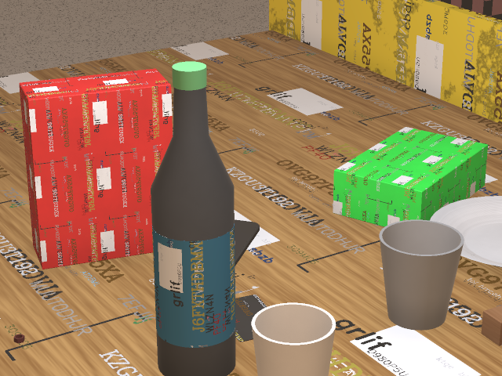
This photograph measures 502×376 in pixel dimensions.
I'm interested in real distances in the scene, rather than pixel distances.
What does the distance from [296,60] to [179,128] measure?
106.2cm

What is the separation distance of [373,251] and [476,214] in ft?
0.509

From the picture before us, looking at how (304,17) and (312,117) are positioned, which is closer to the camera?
(312,117)

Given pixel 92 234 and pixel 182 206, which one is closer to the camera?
pixel 182 206

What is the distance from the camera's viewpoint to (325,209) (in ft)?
4.776

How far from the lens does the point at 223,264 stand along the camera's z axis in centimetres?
105.0

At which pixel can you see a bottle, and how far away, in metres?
(193,240), 1.028 metres

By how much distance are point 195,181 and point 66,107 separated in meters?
0.285

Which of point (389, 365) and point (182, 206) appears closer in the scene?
point (182, 206)

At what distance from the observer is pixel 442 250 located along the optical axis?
120.1 centimetres

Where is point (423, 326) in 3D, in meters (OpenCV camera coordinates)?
(0.176, 0.141, 1.175)

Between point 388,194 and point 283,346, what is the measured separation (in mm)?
470

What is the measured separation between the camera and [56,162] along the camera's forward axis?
4.140ft

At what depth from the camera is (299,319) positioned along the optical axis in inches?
40.18

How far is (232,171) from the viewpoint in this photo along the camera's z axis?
5.157ft

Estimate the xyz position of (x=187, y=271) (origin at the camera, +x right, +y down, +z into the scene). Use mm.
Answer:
(-57, 75, 1040)

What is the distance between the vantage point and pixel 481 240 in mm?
1361

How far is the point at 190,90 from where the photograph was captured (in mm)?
997
